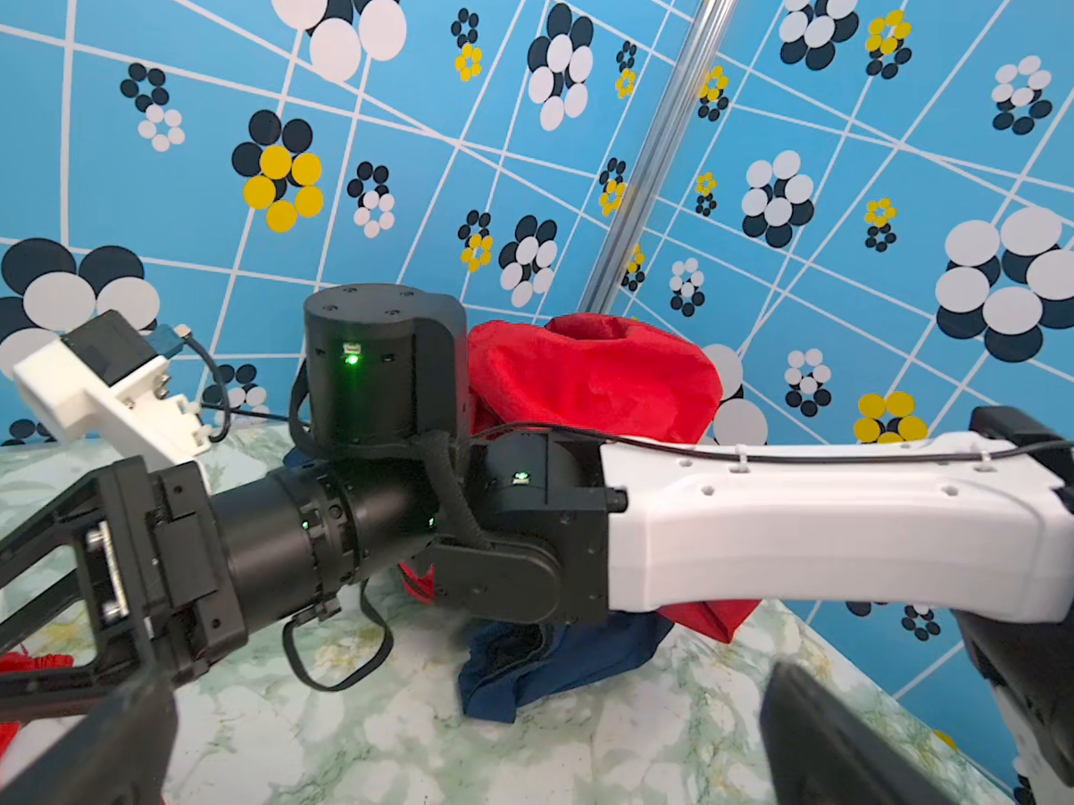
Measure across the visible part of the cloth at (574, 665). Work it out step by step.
Real span ~ 17.4 cm
Opposite edges: (459, 676), (648, 659)
Apparent span = sqrt((648 - 459)**2 + (676 - 659)**2) = 190 px
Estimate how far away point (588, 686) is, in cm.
54.3
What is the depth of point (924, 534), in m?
0.235
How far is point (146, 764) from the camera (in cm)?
9.0
